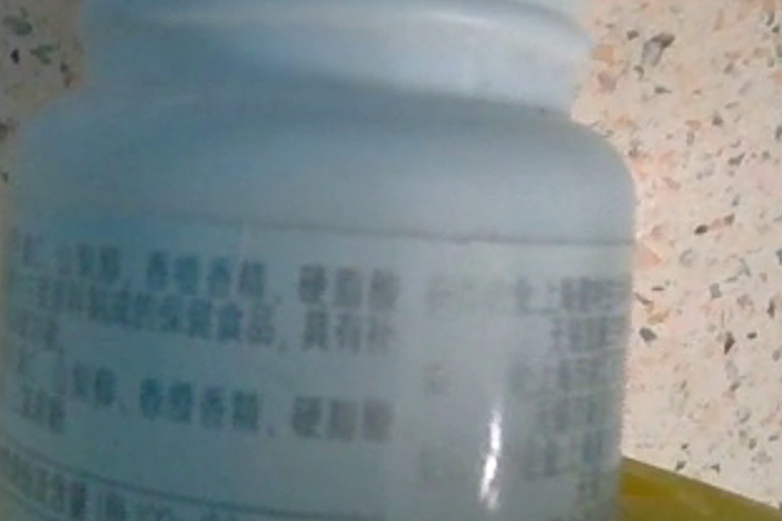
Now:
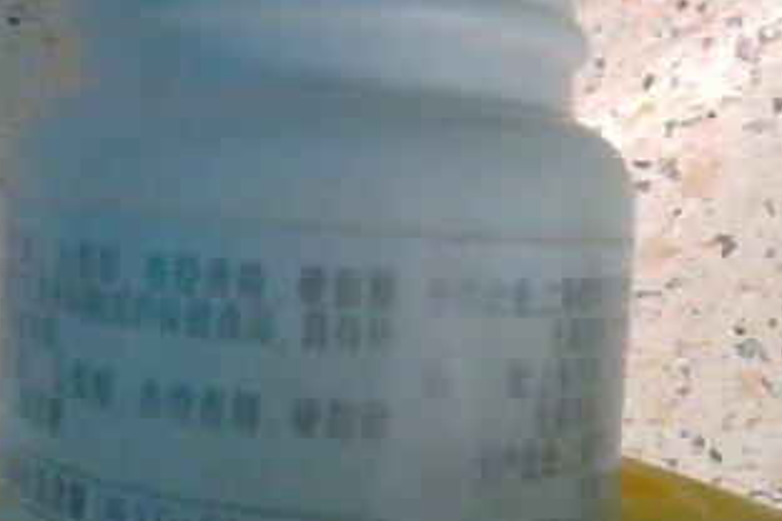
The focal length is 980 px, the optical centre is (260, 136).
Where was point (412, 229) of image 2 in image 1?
moved
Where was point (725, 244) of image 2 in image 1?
hidden
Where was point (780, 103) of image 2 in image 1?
hidden
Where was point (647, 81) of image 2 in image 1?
hidden
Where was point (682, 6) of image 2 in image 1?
hidden
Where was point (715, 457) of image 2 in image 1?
out of view
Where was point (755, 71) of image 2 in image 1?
hidden
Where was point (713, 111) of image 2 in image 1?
hidden
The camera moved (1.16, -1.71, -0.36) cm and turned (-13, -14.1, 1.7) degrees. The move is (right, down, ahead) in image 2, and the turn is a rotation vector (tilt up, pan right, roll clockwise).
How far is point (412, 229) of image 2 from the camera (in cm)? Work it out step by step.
Same point in image 1: it moved, so can't triangulate
Depth by eye: about 5.3 cm
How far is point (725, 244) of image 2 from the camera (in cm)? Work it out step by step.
Same point in image 1: hidden, so can't triangulate
Depth by eye: about 13.0 cm
